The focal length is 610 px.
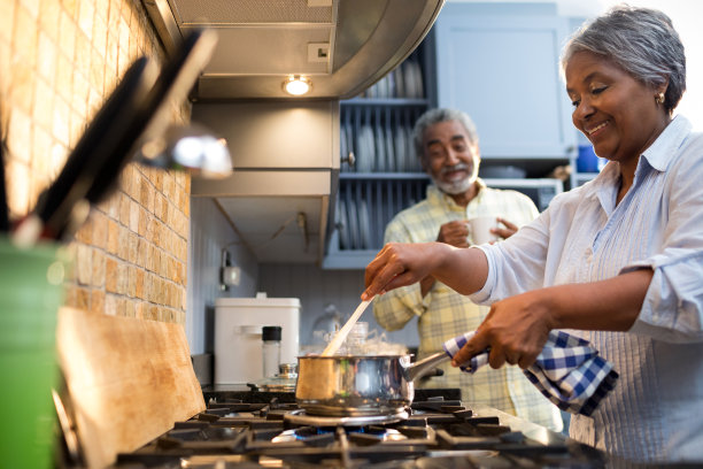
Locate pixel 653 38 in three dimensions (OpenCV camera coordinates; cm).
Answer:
(50, -33, 102)

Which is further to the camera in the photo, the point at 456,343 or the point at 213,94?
the point at 213,94

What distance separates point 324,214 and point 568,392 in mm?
1091

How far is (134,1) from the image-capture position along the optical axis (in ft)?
3.16

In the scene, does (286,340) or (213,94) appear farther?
(286,340)

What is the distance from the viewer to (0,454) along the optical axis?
42cm

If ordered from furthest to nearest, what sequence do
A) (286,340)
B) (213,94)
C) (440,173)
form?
(440,173)
(286,340)
(213,94)

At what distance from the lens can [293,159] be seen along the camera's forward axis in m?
1.53

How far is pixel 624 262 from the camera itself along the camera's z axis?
963mm

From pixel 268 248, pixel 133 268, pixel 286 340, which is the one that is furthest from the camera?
pixel 268 248

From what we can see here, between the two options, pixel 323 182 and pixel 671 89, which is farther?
pixel 323 182

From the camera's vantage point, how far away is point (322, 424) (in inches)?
31.6

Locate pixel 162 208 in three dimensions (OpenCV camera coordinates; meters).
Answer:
(-0.35, -0.05, 1.12)

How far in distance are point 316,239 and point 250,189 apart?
955mm

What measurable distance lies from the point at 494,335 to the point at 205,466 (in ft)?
1.28

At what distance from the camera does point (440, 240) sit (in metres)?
1.93

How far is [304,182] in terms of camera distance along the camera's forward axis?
154 centimetres

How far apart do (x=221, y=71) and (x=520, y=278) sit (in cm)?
78

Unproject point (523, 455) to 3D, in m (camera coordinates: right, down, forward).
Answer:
(0.18, 0.23, 0.65)

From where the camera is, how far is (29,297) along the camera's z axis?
1.44 ft

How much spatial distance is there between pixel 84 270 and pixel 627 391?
30.9 inches

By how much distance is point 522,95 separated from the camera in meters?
2.75

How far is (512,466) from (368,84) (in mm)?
1013
